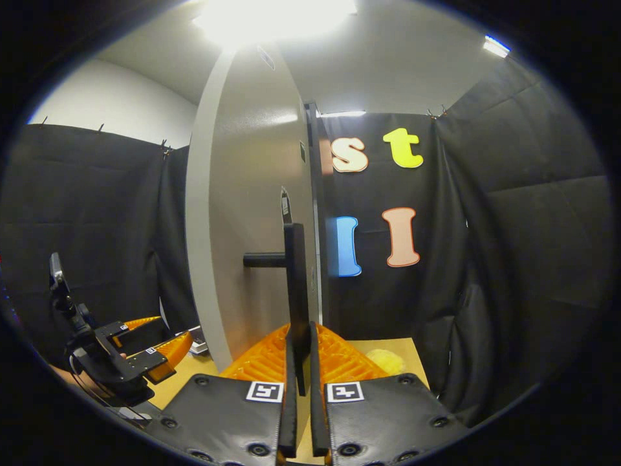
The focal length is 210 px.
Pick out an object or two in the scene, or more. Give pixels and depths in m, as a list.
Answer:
- table (405, 349): 0.644 m
- black door handle (295, 285): 0.114 m

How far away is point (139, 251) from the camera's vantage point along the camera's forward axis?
0.97m

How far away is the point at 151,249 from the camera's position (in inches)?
38.88

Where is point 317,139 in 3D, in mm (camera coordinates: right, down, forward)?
(15, -221, 392)

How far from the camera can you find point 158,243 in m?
1.01

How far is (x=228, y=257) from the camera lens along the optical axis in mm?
111

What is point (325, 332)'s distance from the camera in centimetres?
12.4

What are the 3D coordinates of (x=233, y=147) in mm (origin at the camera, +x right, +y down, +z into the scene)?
(-49, -62, 116)

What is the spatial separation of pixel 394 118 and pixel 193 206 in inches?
47.17

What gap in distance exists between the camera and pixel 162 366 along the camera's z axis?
0.24m

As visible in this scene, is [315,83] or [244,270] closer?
[244,270]

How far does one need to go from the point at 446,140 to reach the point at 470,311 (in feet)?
3.09

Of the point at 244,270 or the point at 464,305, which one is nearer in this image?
the point at 244,270

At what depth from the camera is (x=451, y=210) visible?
81.8 centimetres

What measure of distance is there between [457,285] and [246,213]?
3.390 ft

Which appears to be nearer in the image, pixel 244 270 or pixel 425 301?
pixel 244 270

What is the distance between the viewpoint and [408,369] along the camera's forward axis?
500mm

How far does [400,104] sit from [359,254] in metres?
1.08
